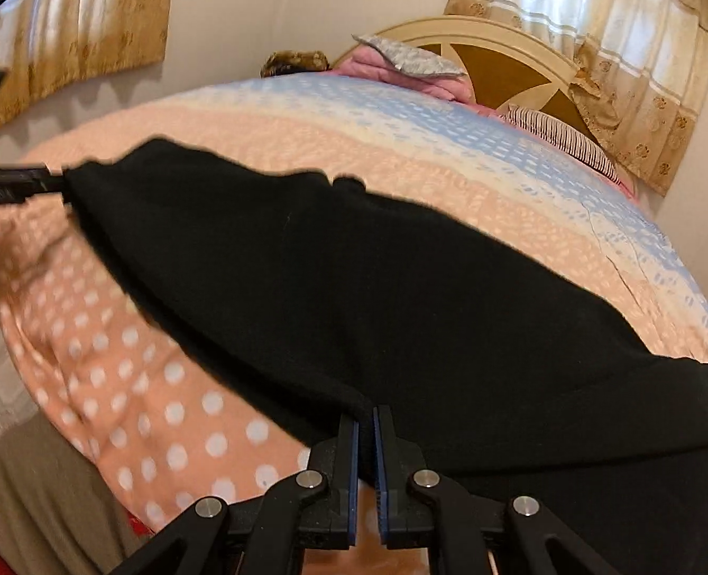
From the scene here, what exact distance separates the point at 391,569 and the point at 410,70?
1.454m

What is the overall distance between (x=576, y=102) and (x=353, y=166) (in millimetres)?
1651

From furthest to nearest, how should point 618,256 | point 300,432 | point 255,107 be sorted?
point 255,107, point 618,256, point 300,432

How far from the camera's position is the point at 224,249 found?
171mm

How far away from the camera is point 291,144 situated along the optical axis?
1.230ft

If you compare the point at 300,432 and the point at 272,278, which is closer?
the point at 300,432

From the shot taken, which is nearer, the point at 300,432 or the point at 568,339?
the point at 300,432

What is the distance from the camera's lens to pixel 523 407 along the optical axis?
0.126 meters

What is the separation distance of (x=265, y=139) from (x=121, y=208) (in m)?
0.246

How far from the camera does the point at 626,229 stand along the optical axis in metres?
0.507

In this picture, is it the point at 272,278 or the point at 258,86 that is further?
the point at 258,86

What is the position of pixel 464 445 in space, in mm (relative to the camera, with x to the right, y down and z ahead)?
(45, 63, 116)

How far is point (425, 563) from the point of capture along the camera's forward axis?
0.084m

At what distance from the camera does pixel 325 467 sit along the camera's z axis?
0.077 metres

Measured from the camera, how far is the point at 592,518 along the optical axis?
0.090 m

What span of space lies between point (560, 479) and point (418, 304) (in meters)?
0.108

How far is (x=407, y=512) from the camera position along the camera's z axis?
6.0 centimetres

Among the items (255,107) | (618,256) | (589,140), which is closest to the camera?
(618,256)

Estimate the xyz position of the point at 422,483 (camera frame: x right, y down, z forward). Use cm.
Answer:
(1.6, 4.6, 6.6)

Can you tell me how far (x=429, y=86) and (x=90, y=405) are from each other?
58.07 inches

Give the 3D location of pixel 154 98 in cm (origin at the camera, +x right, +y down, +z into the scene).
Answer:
(-100.8, -101.3, 123.1)

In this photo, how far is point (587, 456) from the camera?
10.8cm

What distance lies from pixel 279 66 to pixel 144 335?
1.888m
